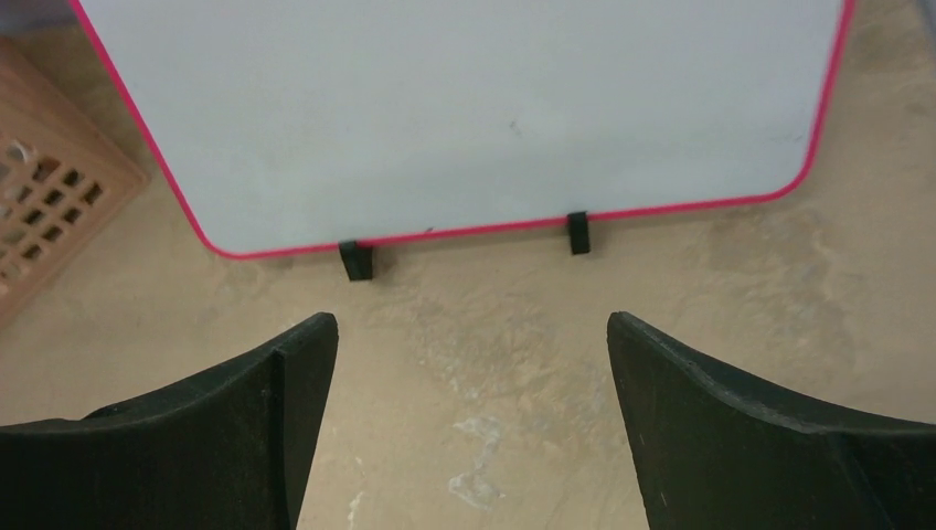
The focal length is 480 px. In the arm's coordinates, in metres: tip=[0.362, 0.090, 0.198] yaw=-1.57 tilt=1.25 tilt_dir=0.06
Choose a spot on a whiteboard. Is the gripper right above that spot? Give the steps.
Whiteboard: at (379, 122)
Spot straight below the gripper: (524, 389)
Error right in the image ≈ -0.075 m
Error up in the image ≈ 0.150 m
Image right, in the arm's axes = (cos(yaw), sin(yaw)) = (cos(-1.57), sin(-1.57)) = (0.001, -1.000)
Image up, in the arm's axes = (-sin(yaw), cos(yaw)) = (1.000, 0.001)
Move = error right × image right + error up × image up = -0.075 × (0.001, -1.000) + 0.150 × (1.000, 0.001) = (0.150, 0.075) m
New position = tip + move = (0.362, 0.090) + (0.150, 0.075) = (0.512, 0.165) m
Length of the move = √(0.150² + 0.075²) = 0.168 m
Lined up (within 0.02 m)? 0.168 ≥ 0.02, so no
